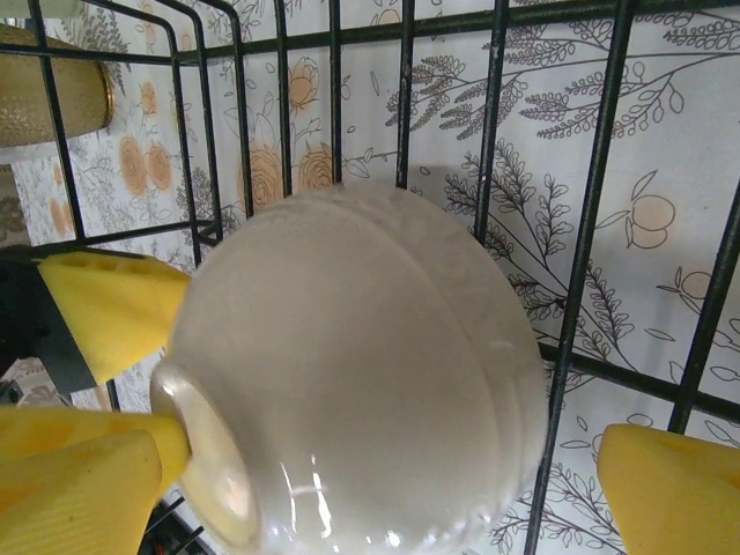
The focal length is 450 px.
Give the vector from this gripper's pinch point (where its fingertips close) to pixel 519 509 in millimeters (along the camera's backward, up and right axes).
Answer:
(-65, -47, 51)

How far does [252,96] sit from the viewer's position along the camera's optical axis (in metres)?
0.202

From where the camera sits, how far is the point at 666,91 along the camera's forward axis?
103 mm

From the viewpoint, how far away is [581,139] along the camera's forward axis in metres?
0.117

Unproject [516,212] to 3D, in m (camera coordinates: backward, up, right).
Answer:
(-0.134, 0.019, 0.042)

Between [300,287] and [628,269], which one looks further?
[628,269]

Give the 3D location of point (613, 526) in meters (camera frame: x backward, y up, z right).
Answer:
(-0.137, -0.077, 0.074)

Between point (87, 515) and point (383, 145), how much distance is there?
133 mm

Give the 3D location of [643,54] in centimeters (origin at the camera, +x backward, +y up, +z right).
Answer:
(-10.4, 5.2, 6.3)

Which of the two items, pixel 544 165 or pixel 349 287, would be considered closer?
pixel 349 287

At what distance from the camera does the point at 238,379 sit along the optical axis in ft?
0.302

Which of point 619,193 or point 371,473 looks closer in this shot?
point 371,473

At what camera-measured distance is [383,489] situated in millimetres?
83

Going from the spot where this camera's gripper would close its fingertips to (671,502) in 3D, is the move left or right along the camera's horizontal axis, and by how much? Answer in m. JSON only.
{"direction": "right", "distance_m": 0.047}

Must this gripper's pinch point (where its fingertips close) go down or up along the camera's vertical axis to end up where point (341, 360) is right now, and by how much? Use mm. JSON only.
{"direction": "up", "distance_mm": 20}

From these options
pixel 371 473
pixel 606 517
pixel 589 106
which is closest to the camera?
pixel 371 473

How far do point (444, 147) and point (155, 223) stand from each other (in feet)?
0.759

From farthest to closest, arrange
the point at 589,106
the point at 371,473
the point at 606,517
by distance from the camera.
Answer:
1. the point at 606,517
2. the point at 589,106
3. the point at 371,473

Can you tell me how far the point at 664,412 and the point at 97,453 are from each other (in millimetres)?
133

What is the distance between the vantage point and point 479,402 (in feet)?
0.282

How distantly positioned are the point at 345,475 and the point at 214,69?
0.670 ft

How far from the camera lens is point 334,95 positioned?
0.163 m

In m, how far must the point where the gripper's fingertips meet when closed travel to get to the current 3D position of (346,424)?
0.015

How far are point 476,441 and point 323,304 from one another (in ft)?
0.130

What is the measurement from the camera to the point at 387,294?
0.090 metres

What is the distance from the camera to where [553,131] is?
0.122 m

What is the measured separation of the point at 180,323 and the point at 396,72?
0.343 feet
